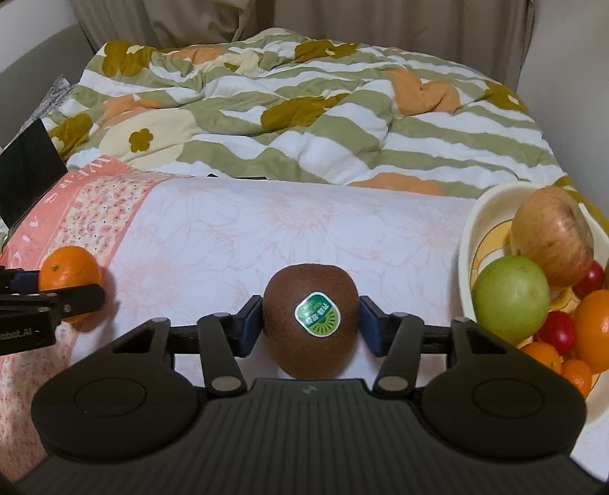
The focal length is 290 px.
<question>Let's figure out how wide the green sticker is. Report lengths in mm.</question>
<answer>around 21 mm</answer>
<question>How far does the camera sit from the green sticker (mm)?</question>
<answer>around 126 mm</answer>
